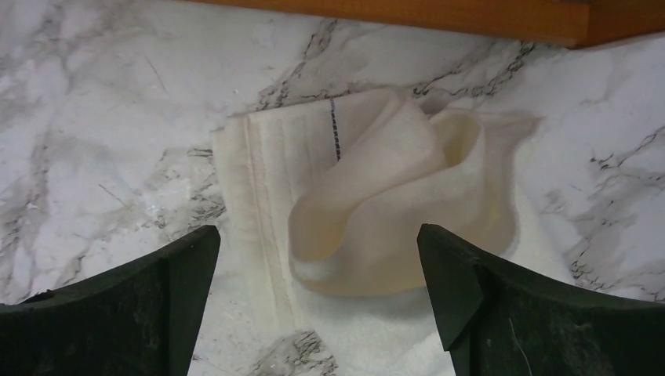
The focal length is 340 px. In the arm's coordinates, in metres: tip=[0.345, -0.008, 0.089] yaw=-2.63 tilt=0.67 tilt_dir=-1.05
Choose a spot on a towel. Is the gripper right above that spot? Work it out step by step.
Towel: pixel (347, 168)
Spot straight below the gripper: (322, 209)
Gap right in the picture ≈ 0.014 m
Gap up in the picture ≈ 0.022 m
Picture right, in the arm's axes = (cos(yaw), sin(yaw)) = (cos(-2.63), sin(-2.63)) = (-0.872, -0.490)
Picture up, in the arm's axes = (-sin(yaw), cos(yaw)) = (0.490, -0.872)
Move = gap right × picture right + gap up × picture up = 0.014 × (-0.872, -0.490) + 0.022 × (0.490, -0.872) = (-0.001, -0.026) m
Goal = tip + move = (0.345, -0.008) + (-0.001, -0.026) = (0.344, -0.034) m
Distance to move = √((-0.001)² + (-0.026)²) = 0.026 m
Lined up (within 0.02 m)? 0.026 ≥ 0.02, so no
